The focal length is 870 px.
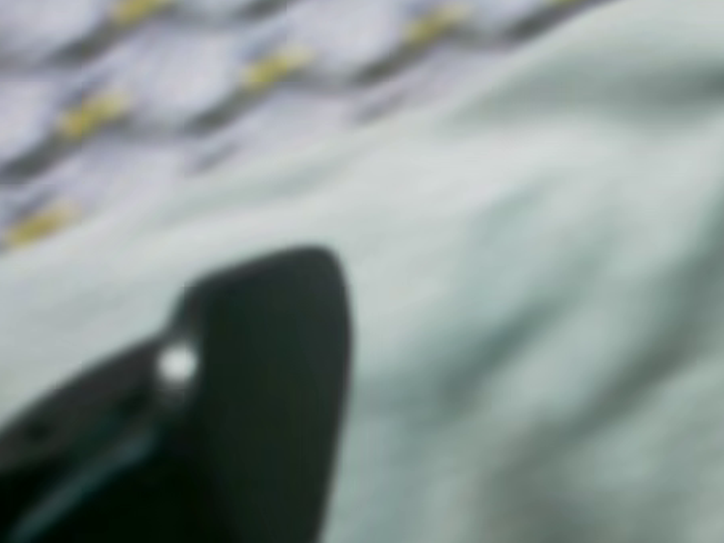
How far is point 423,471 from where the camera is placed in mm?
180

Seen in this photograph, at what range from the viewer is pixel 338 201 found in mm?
188

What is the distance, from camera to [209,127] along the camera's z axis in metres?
0.210

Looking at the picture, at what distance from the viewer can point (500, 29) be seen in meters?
0.210

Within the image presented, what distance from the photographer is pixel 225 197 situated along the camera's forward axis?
0.198 metres

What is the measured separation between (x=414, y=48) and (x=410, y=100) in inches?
0.46

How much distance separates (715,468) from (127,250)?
5.11 inches

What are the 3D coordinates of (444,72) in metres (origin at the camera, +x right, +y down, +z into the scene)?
(0.020, -0.046, 0.210)

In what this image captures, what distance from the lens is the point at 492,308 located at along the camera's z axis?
0.180 metres

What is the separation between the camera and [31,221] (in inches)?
8.24

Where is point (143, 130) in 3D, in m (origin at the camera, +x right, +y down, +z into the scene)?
(-0.044, -0.029, 0.210)

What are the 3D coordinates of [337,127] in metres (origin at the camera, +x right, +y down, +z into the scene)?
(-0.004, -0.032, 0.210)

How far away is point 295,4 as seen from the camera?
21.0 centimetres

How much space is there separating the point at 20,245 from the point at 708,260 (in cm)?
14.5

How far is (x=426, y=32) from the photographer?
0.691ft

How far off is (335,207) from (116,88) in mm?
56

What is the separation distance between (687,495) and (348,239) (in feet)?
0.301

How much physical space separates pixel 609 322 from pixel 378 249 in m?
0.050
